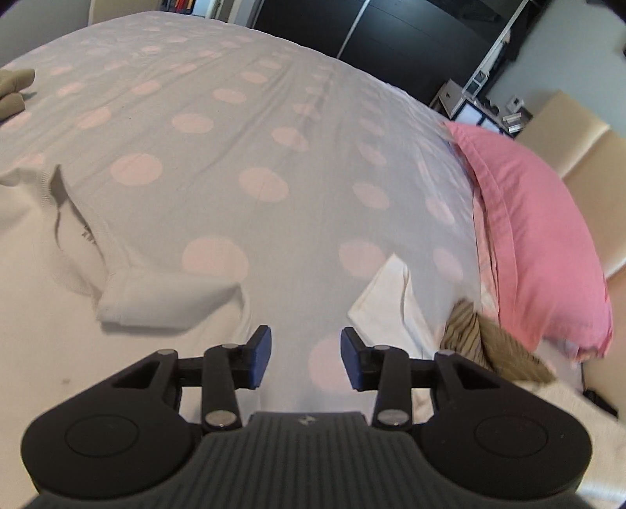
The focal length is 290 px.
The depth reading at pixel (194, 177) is 350 millimeters.
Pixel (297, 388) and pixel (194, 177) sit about 286 millimeters from each other.
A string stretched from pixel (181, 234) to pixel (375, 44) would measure 1971 millimeters.
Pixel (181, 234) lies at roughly 298 millimeters from the camera.
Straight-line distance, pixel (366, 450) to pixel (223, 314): 234 millimeters.
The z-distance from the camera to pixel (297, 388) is 256 millimeters.
